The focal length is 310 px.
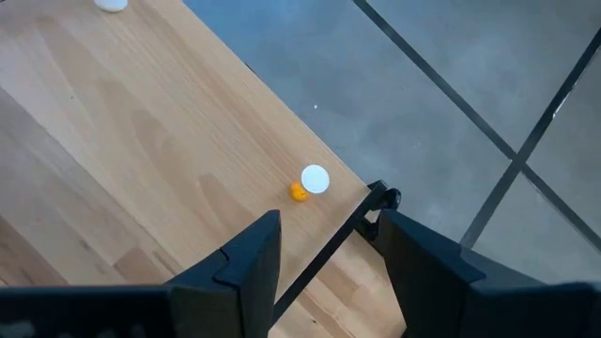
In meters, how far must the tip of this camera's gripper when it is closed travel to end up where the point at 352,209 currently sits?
0.238

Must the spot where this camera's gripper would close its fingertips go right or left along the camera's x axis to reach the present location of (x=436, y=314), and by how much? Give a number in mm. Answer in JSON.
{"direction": "right", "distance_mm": 20}

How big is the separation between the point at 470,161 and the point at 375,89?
0.672 metres

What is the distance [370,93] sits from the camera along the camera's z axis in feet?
5.332

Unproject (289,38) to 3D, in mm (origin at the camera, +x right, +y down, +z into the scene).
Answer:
(-87, -681, 1578)

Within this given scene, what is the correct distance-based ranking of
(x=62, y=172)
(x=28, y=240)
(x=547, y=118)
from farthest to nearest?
(x=547, y=118) → (x=62, y=172) → (x=28, y=240)

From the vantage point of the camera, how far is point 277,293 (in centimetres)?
29.9

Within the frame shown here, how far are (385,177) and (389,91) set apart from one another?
49.7cm

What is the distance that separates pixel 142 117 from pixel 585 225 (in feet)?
7.885

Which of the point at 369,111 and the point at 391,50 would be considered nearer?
the point at 369,111

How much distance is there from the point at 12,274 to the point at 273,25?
59.15 inches

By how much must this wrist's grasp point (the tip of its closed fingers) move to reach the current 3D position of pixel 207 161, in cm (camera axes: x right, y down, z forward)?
(-11.3, -2.7, 20.5)

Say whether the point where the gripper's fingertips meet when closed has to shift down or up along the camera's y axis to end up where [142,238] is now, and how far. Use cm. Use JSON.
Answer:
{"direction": "down", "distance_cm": 7.6}

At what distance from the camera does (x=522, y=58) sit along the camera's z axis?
2.062m

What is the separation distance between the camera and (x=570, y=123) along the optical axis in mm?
2022

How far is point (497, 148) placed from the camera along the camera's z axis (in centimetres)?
177.8

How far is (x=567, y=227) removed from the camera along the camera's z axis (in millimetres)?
1765

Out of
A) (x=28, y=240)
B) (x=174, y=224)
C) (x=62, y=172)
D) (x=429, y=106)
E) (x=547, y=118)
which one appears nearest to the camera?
(x=174, y=224)

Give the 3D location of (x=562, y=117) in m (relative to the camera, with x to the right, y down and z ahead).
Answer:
(1.716, -0.349, 2.016)

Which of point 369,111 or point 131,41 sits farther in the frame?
point 369,111

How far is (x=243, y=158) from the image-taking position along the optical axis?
326 millimetres

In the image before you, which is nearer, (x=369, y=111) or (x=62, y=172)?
(x=62, y=172)

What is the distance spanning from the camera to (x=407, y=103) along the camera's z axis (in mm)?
1677

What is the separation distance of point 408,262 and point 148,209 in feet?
0.887

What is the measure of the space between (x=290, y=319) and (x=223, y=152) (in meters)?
0.272

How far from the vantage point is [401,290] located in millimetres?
88

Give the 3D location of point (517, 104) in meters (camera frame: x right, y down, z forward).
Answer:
(1.351, -0.417, 1.928)
